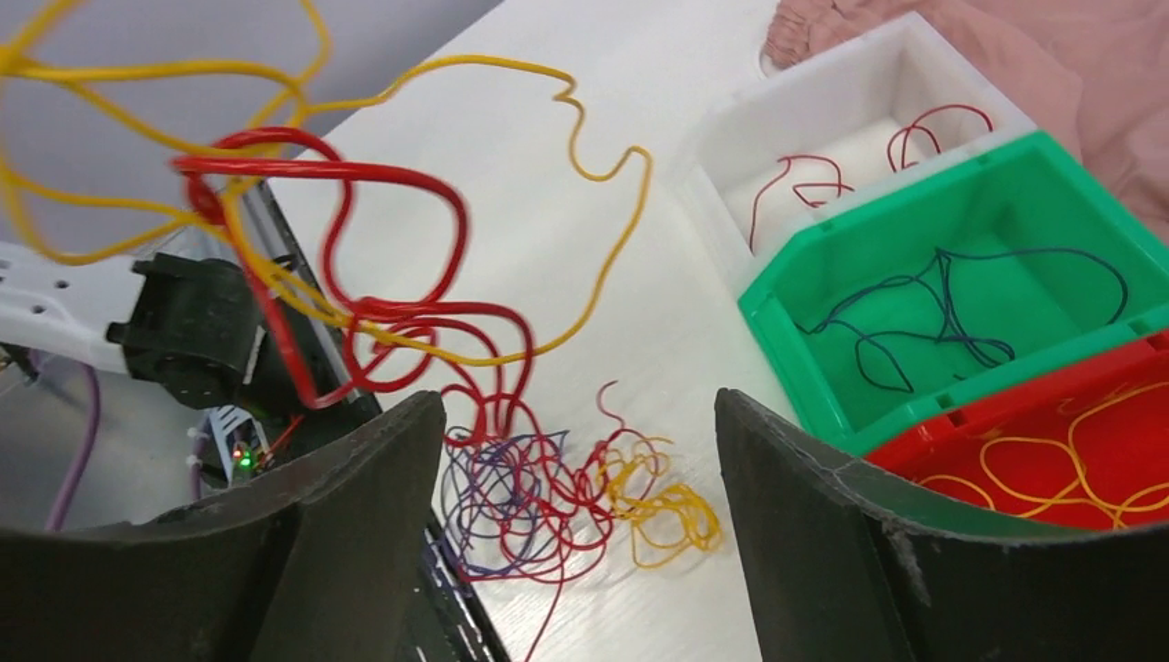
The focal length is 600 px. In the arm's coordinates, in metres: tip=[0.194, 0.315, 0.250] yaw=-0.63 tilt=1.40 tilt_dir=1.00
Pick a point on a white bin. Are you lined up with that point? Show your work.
White bin: at (830, 109)
Where the gripper would land if lowered vertically: (700, 548)
Error right in the image ~ 0.124 m
Error up in the image ~ 0.283 m
Image right, in the arm's axes = (cos(yaw), sin(yaw)) = (cos(-0.63), sin(-0.63)) = (0.808, -0.589)
Image up, in the arm's axes = (-sin(yaw), cos(yaw)) = (0.589, 0.808)
Move = error right * image right + error up * image up = 0.124 * (0.808, -0.589) + 0.283 * (0.589, 0.808) = (0.267, 0.156) m
Target = tip + move = (0.194, 0.315) + (0.267, 0.156) = (0.461, 0.471) m
Length of the move = sqrt(0.267**2 + 0.156**2) = 0.309 m
Lined up (within 0.02 m)? 0.309 >= 0.02, so no
